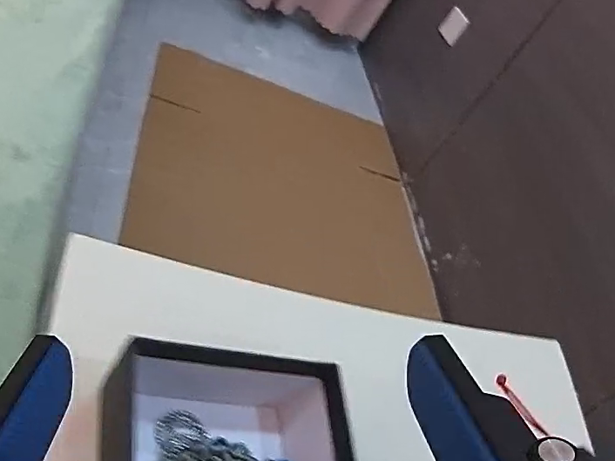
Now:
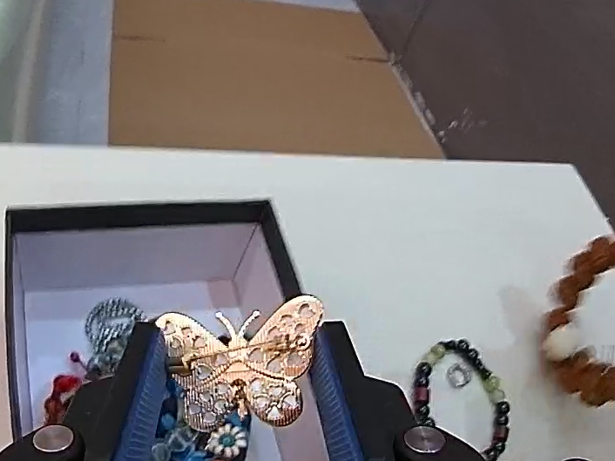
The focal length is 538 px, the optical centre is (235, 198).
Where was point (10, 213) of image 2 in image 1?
[136, 339]
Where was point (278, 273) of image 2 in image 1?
[331, 421]
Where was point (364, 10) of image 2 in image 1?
[387, 125]
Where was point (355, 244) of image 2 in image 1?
[376, 392]
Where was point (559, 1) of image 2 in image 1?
[577, 166]
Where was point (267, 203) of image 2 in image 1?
[335, 367]
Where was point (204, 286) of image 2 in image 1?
[253, 410]
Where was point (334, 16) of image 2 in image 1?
[358, 124]
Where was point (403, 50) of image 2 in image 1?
[417, 172]
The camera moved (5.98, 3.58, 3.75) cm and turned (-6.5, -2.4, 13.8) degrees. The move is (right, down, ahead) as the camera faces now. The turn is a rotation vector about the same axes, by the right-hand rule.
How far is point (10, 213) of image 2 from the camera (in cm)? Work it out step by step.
Match in image 1: (136, 339)
Lens distortion: too large to triangulate
Estimated depth ≈ 18.2 cm
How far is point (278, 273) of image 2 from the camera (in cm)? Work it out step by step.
Match in image 1: (331, 421)
Lens distortion: too large to triangulate
Estimated depth ≈ 20.5 cm
